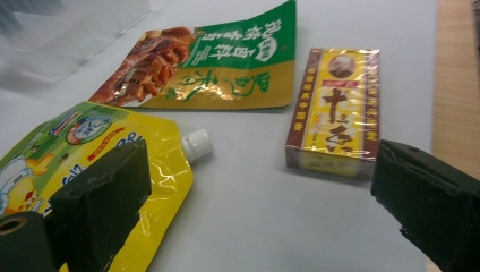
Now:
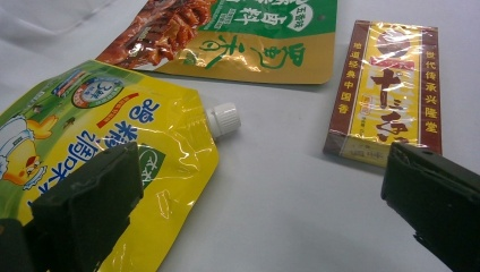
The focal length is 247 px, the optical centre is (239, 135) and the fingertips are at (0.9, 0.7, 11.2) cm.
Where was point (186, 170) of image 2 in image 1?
[165, 191]
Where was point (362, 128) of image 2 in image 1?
[314, 142]
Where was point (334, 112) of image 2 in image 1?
[291, 130]
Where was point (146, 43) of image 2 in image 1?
[133, 82]
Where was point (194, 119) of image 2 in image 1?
[171, 146]
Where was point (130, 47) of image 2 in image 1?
[119, 87]
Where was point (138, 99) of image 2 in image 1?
[124, 132]
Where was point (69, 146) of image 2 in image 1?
[63, 179]
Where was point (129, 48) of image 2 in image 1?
[118, 88]
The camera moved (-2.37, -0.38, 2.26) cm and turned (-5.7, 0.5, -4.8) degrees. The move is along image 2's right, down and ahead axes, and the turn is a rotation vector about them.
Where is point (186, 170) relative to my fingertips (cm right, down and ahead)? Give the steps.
Match in image 1: (165, 191)
Lens distortion: small
Corrected for the turn = (165, 191) rotated by (5.7, -0.5, 4.8) degrees = (161, 159)
Disparity in x = 161 − 186 = -25 px
Pixels from centre = 161 − 239 = -78 px
Depth = (focal length × move right − pixels from centre × move ahead) / disparity = (247 × (-2.37) − (-78) × 2.26) / (-25) = (-585.39 − (-176.28)) / (-25) = -409.11 / (-25) = 16.4 cm
Right of the camera = (x − centre x) × depth / focal length = (186 − 239) × 16.4 / 247 = -3.5 cm
Down from the camera = (y − centre y) × depth / focal length = (170 − 135) × 16.4 / 247 = 2.3 cm
Offset = (right, down, depth) − fingertips = (-3.5, 2.3, 16.4) − (0.9, 0.7, 11.2) = (-4.4, 1.6, 5.2) cm
Between the fingers? no
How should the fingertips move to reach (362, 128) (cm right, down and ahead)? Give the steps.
Match in image 1: (314, 142)
Lens distortion: small
Corrected for the turn = (314, 142) rotated by (5.7, -0.5, 4.8) degrees = (312, 124)
Disparity in x = 312 − 362 = -50 px
Pixels from centre = 312 − 239 = 73 px
Depth = (focal length × move right − pixels from centre × move ahead) / disparity = (247 × (-2.37) − 73 × 2.26) / (-50) = (-585.39 − 164.98) / (-50) = -750.37 / (-50) = 15.0 cm
Right of the camera = (x − centre x) × depth / focal length = (362 − 239) × 15.0 / 247 = 7.5 cm
Down from the camera = (y − centre y) × depth / focal length = (128 − 135) × 15.0 / 247 = -0.4 cm
Offset = (right, down, depth) − fingertips = (7.5, -0.4, 15.0) − (0.9, 0.7, 11.2) = (6.6, -1.1, 3.8) cm
Between the fingers? no
